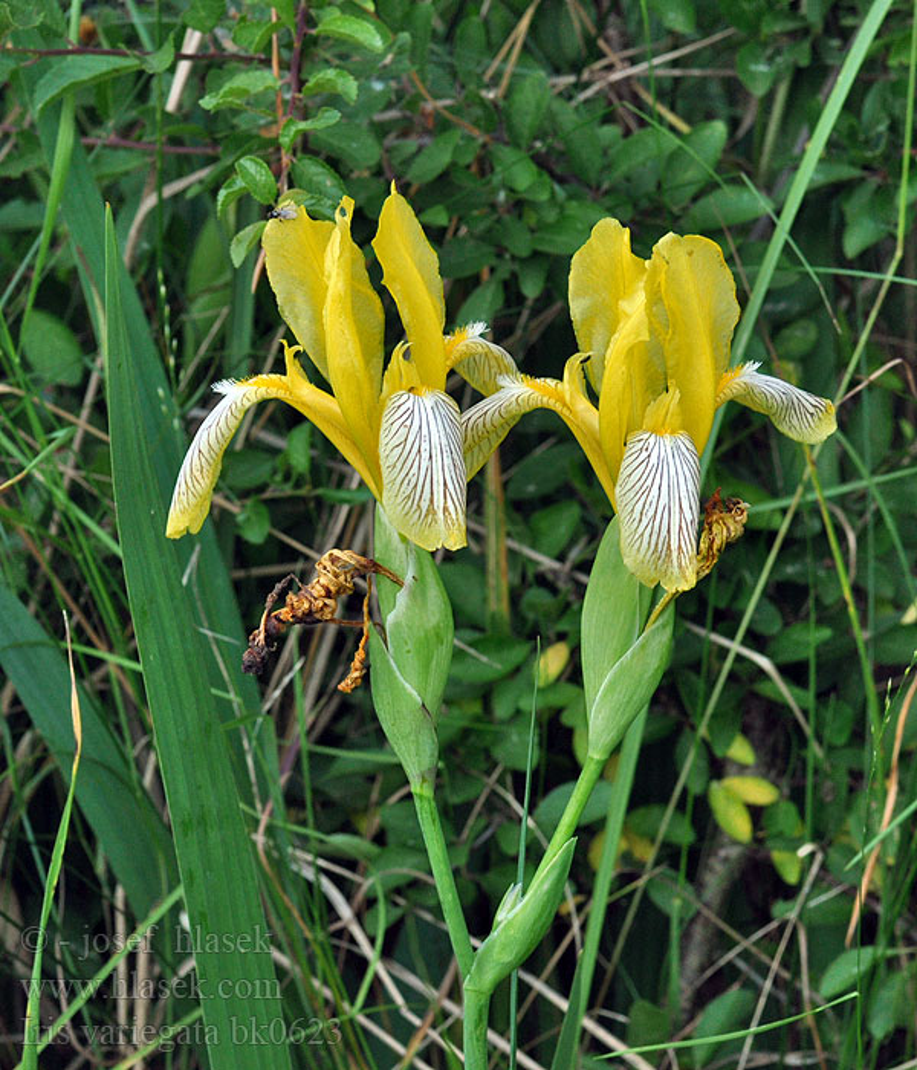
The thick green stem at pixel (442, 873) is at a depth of 30.9 cm.
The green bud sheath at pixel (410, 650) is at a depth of 31.6 cm.
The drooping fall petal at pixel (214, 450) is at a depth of 31.7 cm.
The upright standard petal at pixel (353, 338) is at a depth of 31.1 cm.
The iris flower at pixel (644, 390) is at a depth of 31.9 cm.
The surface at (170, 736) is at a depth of 31.6 cm.
